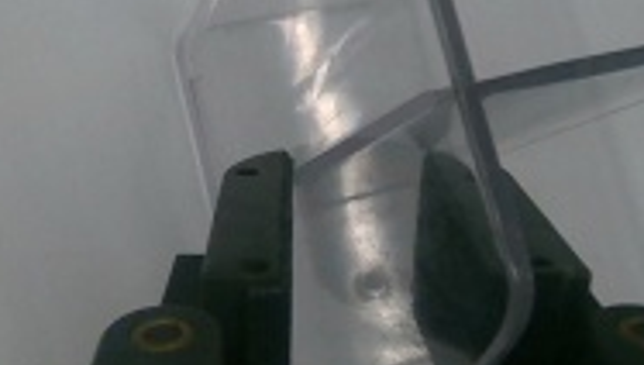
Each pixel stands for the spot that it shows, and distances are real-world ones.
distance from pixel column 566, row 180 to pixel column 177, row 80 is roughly 10.1 cm
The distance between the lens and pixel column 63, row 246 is 14.7 cm.
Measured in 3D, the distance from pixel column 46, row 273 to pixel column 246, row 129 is 5.0 cm.
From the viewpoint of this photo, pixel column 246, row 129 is 15.8 cm away.
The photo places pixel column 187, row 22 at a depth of 16.4 cm.
